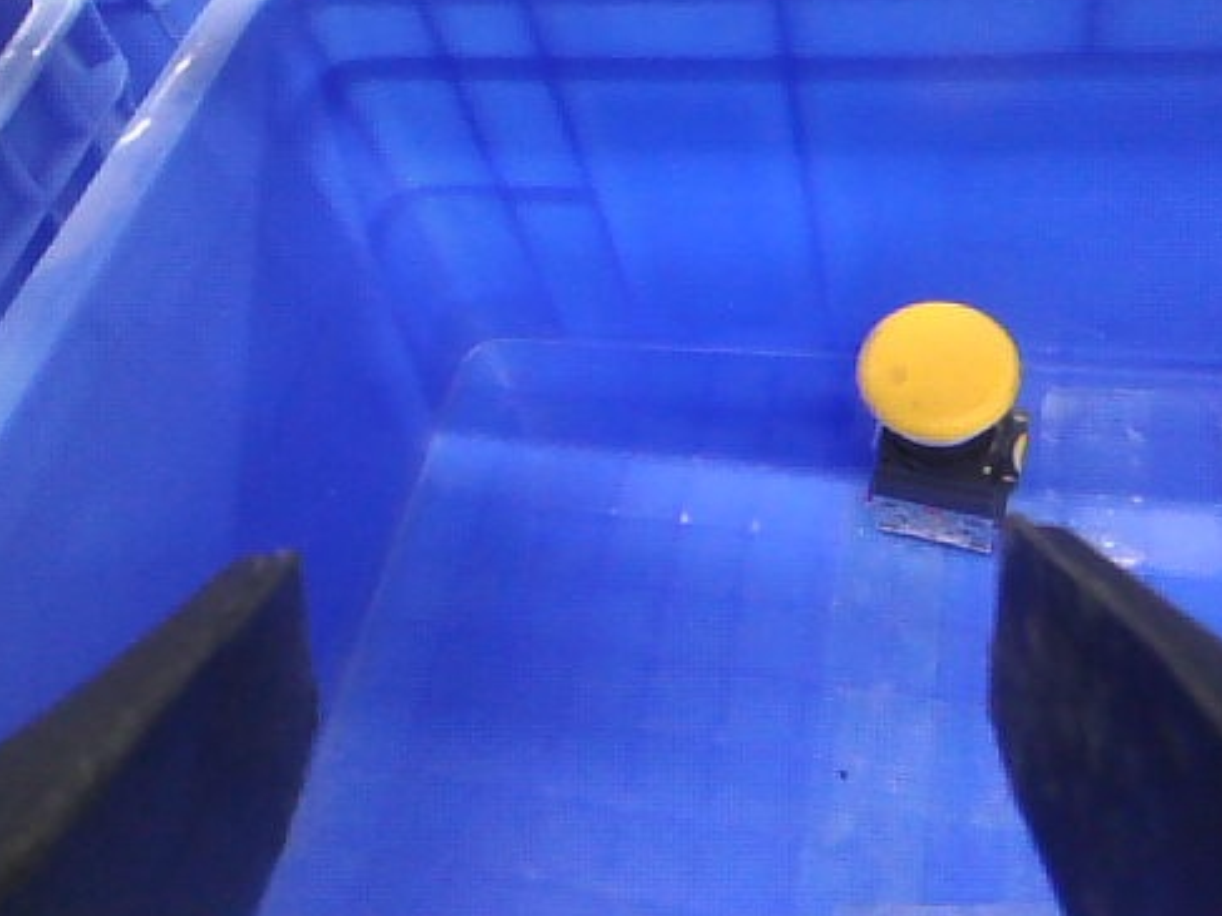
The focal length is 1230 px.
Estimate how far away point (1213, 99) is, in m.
0.276
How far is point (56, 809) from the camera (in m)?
0.074
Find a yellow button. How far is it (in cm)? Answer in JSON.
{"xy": [937, 370], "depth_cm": 29.1}
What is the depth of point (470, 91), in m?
0.327
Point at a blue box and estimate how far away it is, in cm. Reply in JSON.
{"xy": [485, 259], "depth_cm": 38.6}
